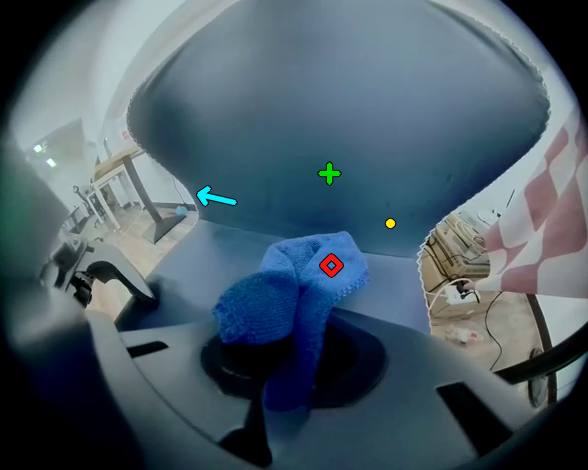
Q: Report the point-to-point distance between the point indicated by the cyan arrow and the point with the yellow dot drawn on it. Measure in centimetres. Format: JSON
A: {"estimate_cm": 27.6}
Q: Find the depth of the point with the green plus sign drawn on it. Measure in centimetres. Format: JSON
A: {"estimate_cm": 12.5}
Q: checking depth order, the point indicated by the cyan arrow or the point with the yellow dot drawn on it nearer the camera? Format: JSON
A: {"estimate": "point with the yellow dot drawn on it"}
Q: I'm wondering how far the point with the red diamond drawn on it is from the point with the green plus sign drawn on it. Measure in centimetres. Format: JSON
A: {"estimate_cm": 8.9}
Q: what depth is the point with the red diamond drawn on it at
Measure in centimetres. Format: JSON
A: {"estimate_cm": 8.4}
